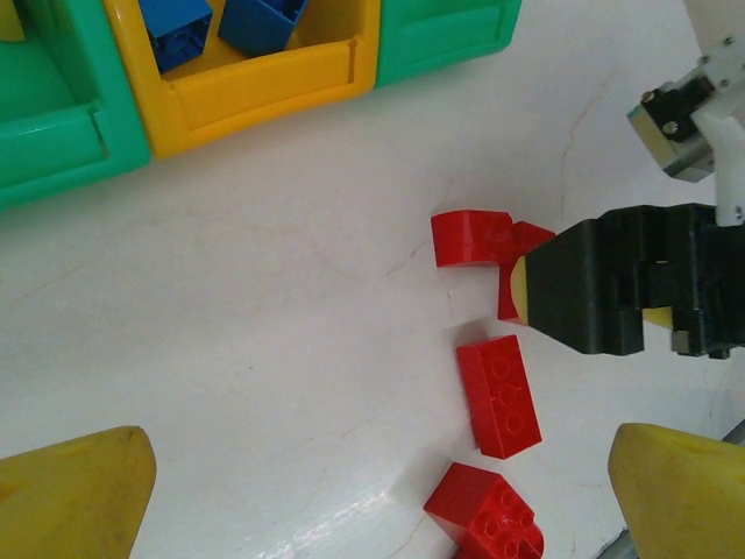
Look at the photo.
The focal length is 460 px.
How distant is the blue brick near (257, 28) from the gripper fingertips? In m, please.
Answer:
Around 0.204 metres
